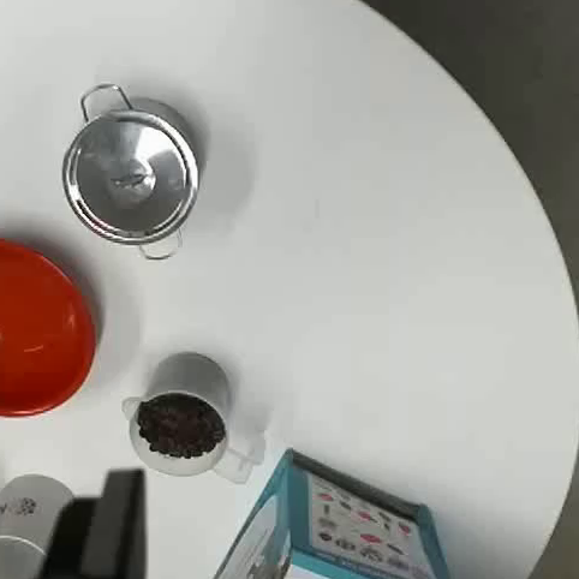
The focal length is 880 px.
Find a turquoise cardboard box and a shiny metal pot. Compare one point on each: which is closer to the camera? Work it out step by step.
Turquoise cardboard box: at (336, 537), depth ≈ 72.9 cm
Shiny metal pot: at (127, 165), depth ≈ 64.4 cm
Compare the depths: 64.4 < 72.9
Closer: shiny metal pot
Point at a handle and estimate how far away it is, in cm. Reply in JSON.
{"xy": [171, 252], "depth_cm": 74.0}
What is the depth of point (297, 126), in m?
0.679
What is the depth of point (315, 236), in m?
0.720
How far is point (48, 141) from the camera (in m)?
0.707
